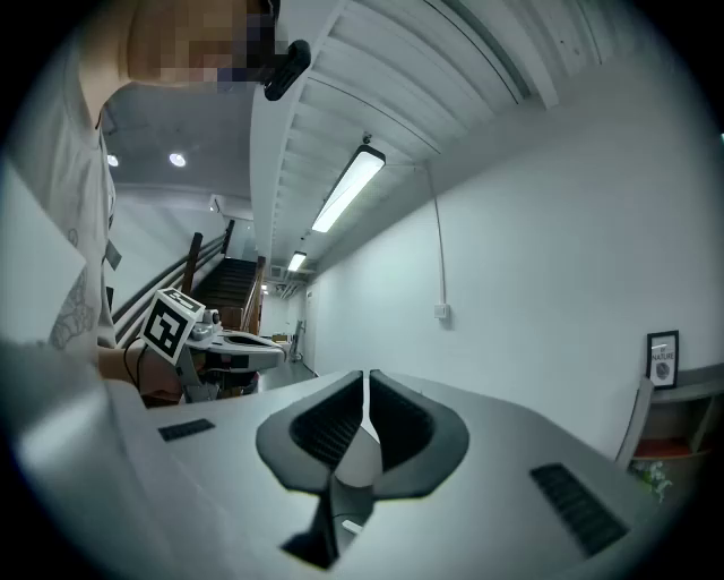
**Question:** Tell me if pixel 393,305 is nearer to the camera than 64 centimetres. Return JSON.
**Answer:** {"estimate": false}

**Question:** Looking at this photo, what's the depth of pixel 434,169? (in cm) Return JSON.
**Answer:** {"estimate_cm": 116.0}

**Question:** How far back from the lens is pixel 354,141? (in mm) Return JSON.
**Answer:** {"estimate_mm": 1092}

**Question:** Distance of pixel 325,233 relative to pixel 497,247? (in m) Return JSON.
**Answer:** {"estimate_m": 2.366}

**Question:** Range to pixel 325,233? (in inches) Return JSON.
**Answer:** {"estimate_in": 102.7}

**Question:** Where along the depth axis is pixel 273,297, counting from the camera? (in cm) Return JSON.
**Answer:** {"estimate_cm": 505.0}

